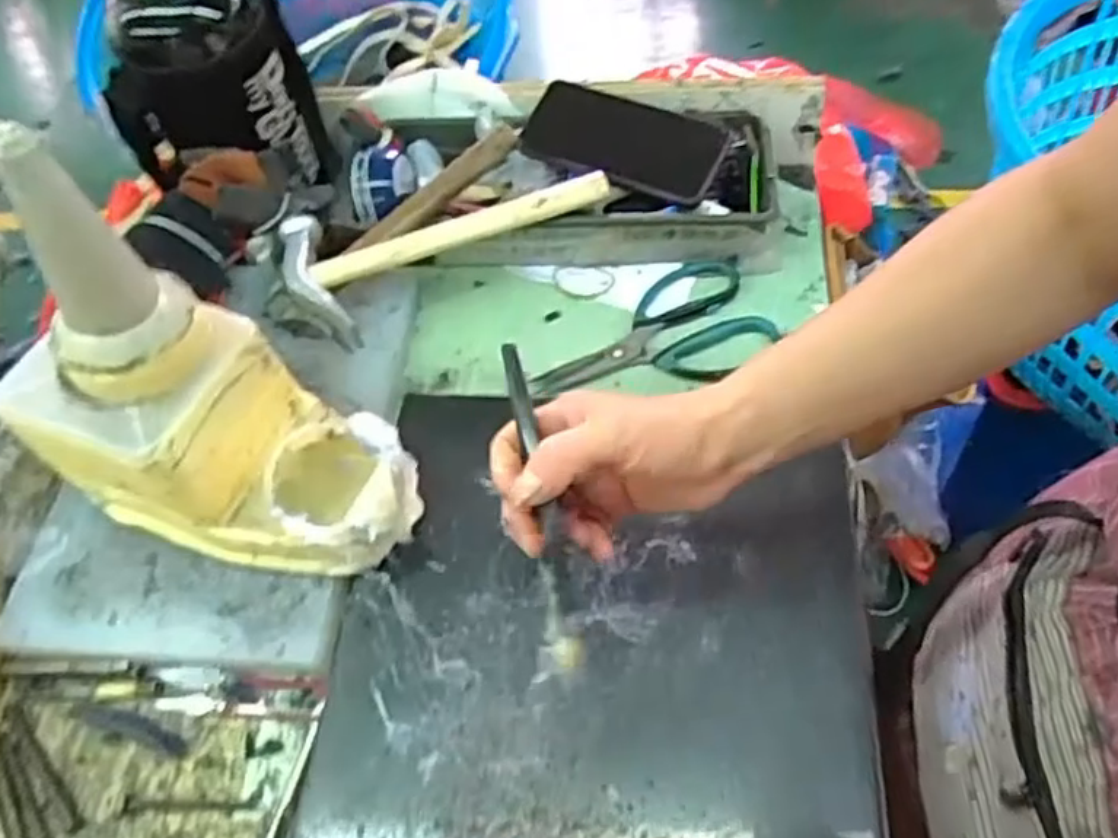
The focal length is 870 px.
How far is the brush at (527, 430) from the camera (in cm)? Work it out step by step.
Opposite edges: (516, 347), (565, 674)
Physical size parallel to the image plane ≈ 14.5 cm
Size in pixels = √((565 − 516)² + (674 − 347)²) = 331 px
Distance = focal length × physical size ÷ size in pixels = 870 × 14.5 ÷ 331 = 38.1 cm
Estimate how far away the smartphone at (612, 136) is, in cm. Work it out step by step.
Opposite edges: (527, 117), (718, 171)
Physical size parallel to the image plane ≈ 15.6 cm
Size in pixels = √((718 − 527)² + (171 − 117)²) = 198 px
Distance = focal length × physical size ÷ size in pixels = 870 × 15.6 ÷ 198 = 68.5 cm
